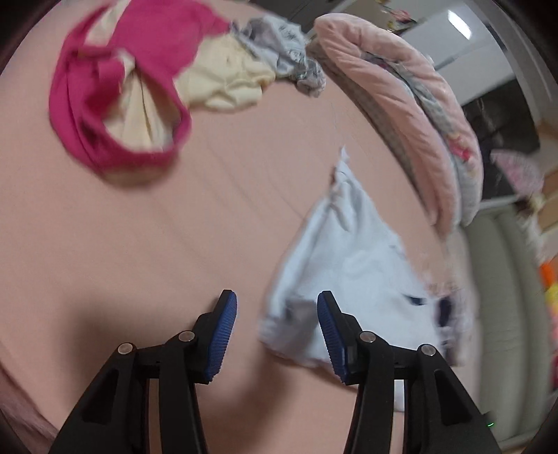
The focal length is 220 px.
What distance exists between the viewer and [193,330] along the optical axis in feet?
0.262

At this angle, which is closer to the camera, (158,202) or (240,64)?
(158,202)

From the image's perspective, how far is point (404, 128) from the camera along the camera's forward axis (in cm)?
52.5

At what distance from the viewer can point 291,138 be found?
0.225 metres

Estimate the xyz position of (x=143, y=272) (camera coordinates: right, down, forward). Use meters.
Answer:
(-0.071, 0.019, 0.097)

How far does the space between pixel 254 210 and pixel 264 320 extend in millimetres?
80

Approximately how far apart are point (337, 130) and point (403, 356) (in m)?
0.357

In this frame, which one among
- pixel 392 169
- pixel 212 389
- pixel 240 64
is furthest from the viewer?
pixel 392 169

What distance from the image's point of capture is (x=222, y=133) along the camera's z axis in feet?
0.530

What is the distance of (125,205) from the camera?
99 mm

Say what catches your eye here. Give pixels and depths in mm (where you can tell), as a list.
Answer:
- pale blue garment (349,272)
- magenta garment (115,105)
- peach bed sheet (140,227): 102 mm

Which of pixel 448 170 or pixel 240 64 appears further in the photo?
pixel 448 170

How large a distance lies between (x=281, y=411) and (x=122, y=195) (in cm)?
17.6

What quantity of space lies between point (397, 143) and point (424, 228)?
0.299 meters

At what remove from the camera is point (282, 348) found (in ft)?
0.422

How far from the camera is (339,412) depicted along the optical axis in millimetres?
145

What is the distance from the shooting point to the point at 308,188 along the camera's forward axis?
0.700 ft

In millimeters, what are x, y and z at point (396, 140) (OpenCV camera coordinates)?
(408, -327, 589)
